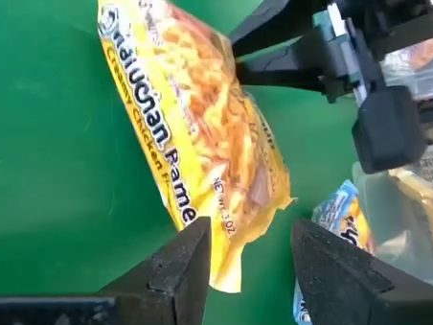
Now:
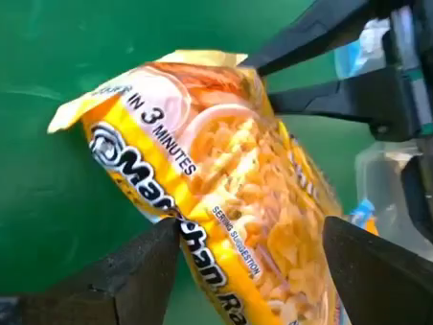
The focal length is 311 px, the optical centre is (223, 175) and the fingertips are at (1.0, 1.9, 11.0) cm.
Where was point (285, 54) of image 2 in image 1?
[249, 32]
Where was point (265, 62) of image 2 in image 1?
[236, 40]
